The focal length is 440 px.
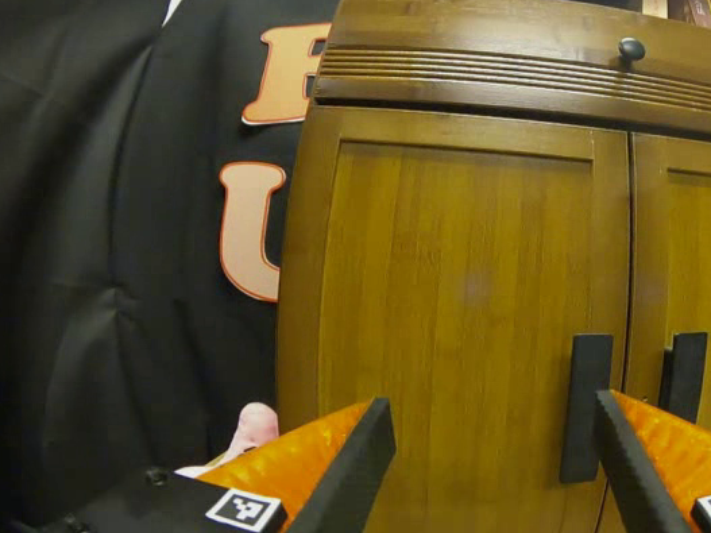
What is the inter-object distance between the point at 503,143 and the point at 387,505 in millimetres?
372

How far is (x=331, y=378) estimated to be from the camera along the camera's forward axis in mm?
341

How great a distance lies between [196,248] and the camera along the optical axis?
901mm

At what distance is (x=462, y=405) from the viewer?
0.323m

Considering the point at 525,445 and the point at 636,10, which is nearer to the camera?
the point at 525,445

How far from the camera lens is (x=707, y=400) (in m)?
0.270

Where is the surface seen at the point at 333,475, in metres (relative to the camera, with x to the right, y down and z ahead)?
(-0.011, 0.066, 0.109)

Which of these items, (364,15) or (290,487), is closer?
(290,487)

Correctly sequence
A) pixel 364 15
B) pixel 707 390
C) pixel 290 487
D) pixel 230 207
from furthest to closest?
pixel 230 207, pixel 364 15, pixel 707 390, pixel 290 487

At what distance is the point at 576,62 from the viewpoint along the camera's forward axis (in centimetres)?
30.2

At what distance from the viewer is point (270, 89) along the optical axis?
0.873 m

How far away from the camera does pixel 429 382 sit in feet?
1.077

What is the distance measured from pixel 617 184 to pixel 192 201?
33.30 inches

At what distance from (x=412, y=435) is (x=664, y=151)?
348mm

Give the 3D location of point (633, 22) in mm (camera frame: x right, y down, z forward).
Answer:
(257, -273, 292)

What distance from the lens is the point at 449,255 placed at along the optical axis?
0.325 metres

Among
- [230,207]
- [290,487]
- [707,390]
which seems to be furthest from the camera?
[230,207]

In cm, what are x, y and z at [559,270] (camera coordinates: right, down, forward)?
(15.6, 0.6, 30.7)

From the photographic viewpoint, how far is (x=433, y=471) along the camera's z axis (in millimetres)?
328

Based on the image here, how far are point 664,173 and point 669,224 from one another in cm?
5.1

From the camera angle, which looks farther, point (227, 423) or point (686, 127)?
point (227, 423)

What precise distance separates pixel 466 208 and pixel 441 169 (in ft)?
0.133

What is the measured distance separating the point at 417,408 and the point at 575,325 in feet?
0.481
